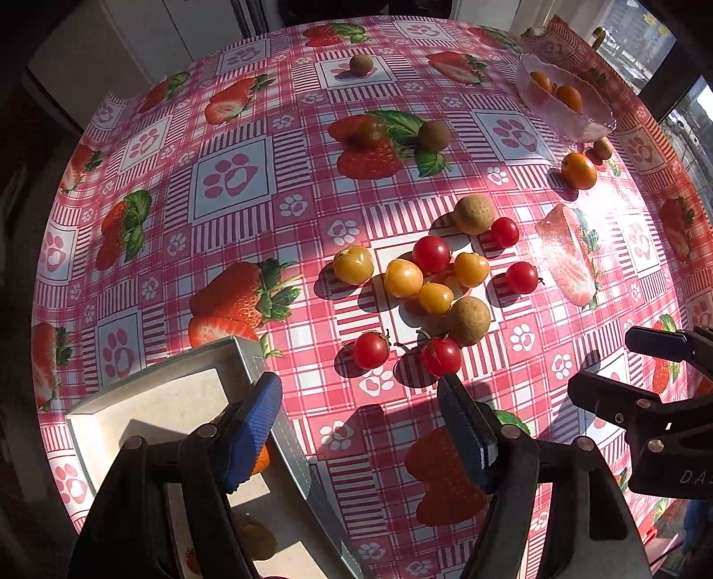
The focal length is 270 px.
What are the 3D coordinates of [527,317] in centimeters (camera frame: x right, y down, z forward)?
(11.3, 0.9, 15.9)

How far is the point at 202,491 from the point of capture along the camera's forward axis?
48 millimetres

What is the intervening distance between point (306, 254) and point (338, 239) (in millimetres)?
23

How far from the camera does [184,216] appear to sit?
0.181m

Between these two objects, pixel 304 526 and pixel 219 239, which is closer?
pixel 304 526

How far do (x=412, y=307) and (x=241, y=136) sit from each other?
0.672 feet

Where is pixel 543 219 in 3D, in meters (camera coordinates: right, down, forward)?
(0.144, -0.066, 0.172)

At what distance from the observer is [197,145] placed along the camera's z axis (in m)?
0.198

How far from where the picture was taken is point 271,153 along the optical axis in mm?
189

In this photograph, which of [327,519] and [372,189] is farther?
[372,189]

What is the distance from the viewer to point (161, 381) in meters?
0.152

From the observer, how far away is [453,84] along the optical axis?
0.675ft

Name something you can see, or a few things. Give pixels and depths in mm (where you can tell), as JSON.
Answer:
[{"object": "orange", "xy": [263, 461]}, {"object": "white tray", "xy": [178, 392], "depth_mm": 153}]

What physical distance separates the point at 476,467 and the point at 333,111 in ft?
0.854

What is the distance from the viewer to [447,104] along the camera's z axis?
198 mm

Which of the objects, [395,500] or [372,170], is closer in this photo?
[395,500]

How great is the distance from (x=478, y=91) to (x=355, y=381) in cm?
30.1

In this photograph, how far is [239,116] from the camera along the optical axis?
203 mm
